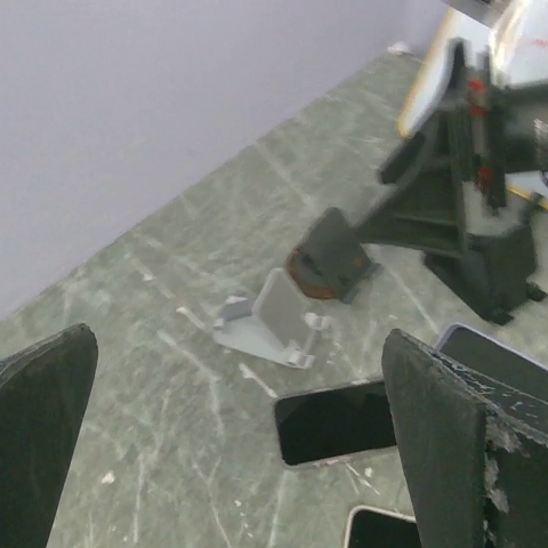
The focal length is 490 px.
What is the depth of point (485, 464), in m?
0.082
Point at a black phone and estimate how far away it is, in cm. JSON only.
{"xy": [465, 345], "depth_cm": 52.4}
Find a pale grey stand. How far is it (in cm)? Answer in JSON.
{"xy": [266, 328], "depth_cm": 49.8}
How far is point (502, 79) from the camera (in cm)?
28.9
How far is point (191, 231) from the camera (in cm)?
68.7
